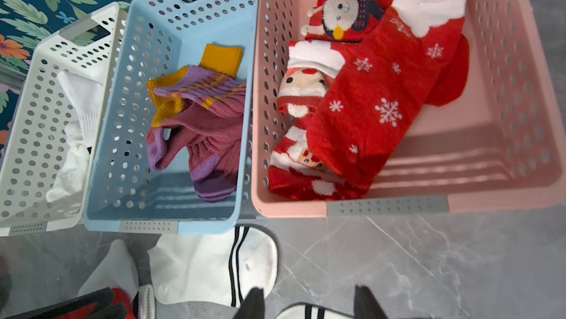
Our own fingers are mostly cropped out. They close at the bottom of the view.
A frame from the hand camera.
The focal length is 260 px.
sideways and vertical correction to aim the gripper at the fluffy red Santa sock @ (370, 106)? I need it in millimetres.
60 right, 18 up

Which way should the end effector shift to line up with the pink perforated plastic basket @ (481, 155), left or right?
right

How far is the pale blue perforated plastic basket @ (141, 200) from my fingertips? I need it in millimetres.
326

how much further forward from fingertips to the pink perforated plastic basket @ (481, 155)
I need it in millimetres.
147

